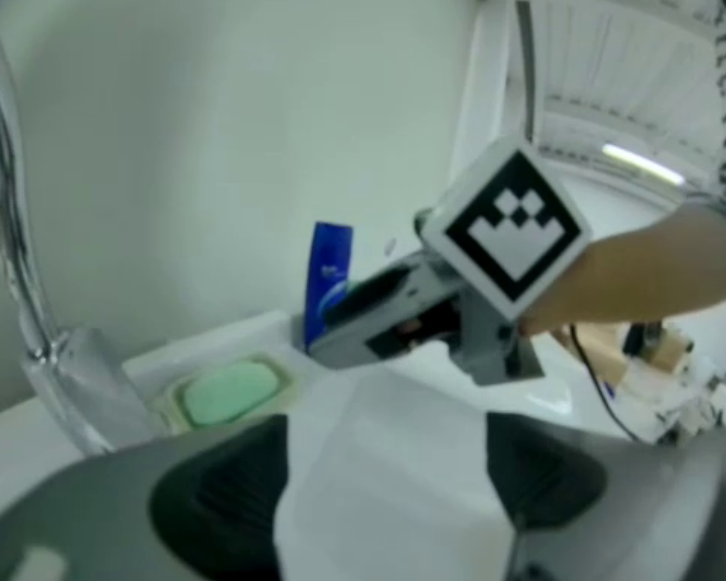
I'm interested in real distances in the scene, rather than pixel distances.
| Distance (point column 220, row 274, point column 451, row 375) | 41.1 centimetres |
| point column 451, row 375 camera range | 31.9 centimetres |
| point column 401, row 372 camera depth | 32.2 centimetres |
| point column 347, row 186 distance from viewpoint | 54.3 centimetres |
| camera depth of point column 577, row 167 | 248.7 centimetres |
| range to point column 362, row 300 | 22.7 centimetres |
